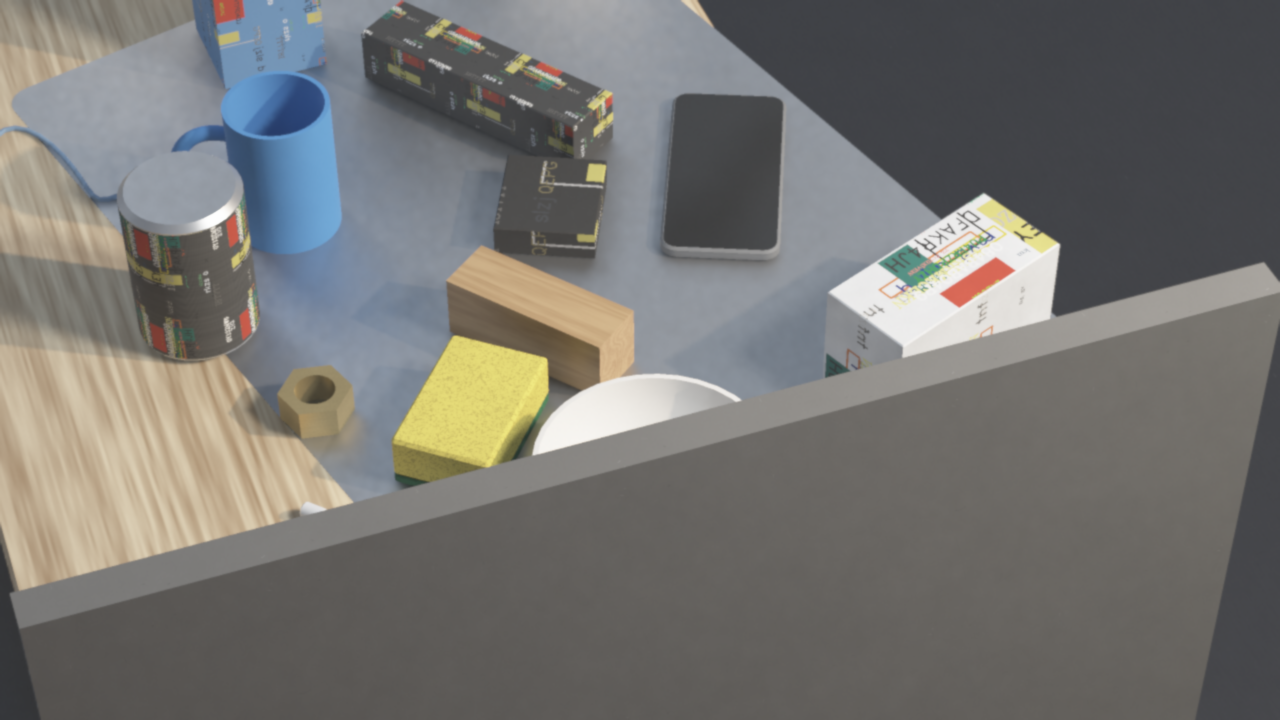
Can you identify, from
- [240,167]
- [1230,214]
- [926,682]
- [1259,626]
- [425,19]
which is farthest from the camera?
[1230,214]

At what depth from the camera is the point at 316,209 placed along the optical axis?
1.775m

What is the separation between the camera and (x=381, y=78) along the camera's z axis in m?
1.906

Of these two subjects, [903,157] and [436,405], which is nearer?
[436,405]

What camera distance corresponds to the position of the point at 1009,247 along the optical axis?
5.509 ft

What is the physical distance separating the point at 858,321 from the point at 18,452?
1.632 ft

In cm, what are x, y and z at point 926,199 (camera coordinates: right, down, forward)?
(28.3, -15.8, 280.2)

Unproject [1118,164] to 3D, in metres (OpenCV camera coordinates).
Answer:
(0.478, -0.195, 2.839)

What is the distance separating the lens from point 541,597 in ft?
4.054

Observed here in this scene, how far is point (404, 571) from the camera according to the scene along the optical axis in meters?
1.193

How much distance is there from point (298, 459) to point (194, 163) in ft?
0.614

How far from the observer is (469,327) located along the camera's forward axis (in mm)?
1725

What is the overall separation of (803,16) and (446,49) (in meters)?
1.189

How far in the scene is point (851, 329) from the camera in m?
1.652

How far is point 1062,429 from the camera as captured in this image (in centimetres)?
128.5

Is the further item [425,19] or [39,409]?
[425,19]

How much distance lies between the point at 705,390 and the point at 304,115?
0.340 m
